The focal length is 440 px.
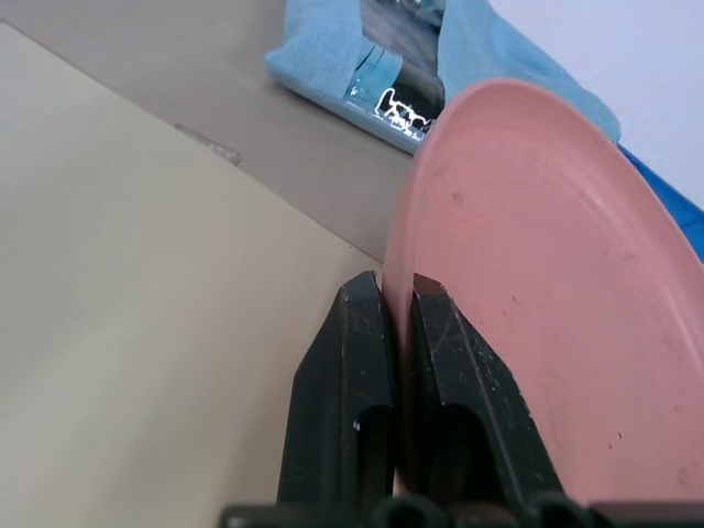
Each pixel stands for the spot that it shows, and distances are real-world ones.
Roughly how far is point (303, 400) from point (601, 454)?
133mm

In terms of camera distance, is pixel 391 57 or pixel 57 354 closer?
pixel 57 354

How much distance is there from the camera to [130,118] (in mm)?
229

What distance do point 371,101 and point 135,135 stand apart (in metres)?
0.15

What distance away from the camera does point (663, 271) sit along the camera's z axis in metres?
0.20

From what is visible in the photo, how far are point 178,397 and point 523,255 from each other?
136mm

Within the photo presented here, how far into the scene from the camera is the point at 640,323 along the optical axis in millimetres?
195

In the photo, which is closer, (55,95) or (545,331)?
(545,331)

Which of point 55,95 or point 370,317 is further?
point 55,95

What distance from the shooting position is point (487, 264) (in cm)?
14.0

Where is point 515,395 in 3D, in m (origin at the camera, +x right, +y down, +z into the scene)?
(0.024, 0.019, 0.064)

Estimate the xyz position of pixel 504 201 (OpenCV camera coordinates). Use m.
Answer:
(0.057, -0.024, 0.161)

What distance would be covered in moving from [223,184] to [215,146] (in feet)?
0.10

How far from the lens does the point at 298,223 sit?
9.74 inches

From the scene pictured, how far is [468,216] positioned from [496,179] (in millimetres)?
30

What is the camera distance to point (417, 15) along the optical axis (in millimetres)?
397

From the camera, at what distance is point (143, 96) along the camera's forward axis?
24.4 cm

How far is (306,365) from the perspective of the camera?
0.223 feet

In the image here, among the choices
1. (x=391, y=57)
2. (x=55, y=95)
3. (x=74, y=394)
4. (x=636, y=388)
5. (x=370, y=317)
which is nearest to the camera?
(x=370, y=317)

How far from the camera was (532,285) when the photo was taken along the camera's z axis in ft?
0.52

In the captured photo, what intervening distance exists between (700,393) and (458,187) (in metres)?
0.15

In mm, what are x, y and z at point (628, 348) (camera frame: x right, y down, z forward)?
(120, 35, 185)

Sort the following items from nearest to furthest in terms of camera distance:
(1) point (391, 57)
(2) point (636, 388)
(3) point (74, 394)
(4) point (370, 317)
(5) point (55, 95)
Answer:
(4) point (370, 317) < (3) point (74, 394) < (2) point (636, 388) < (5) point (55, 95) < (1) point (391, 57)
